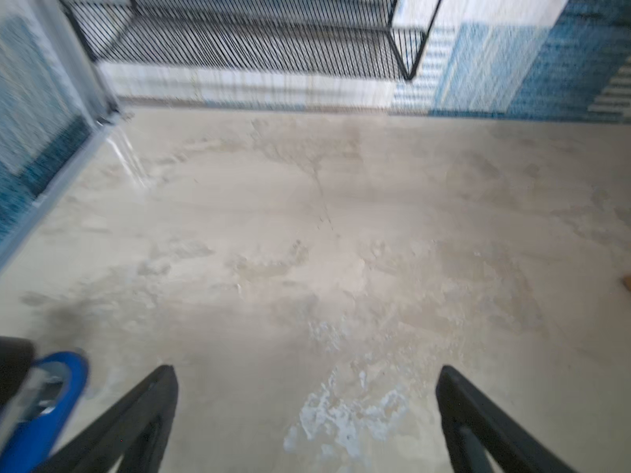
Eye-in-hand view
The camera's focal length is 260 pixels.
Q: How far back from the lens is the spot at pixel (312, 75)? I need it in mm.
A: Its depth is about 376 millimetres.
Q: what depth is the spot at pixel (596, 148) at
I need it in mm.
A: I'd say 378 millimetres.
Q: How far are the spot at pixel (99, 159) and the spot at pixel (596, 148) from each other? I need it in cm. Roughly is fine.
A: Estimated: 64 centimetres.
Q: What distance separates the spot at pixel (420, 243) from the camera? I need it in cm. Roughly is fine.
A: Around 25 centimetres.
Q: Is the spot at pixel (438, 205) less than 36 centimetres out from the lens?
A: yep
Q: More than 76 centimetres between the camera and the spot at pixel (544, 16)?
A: nope
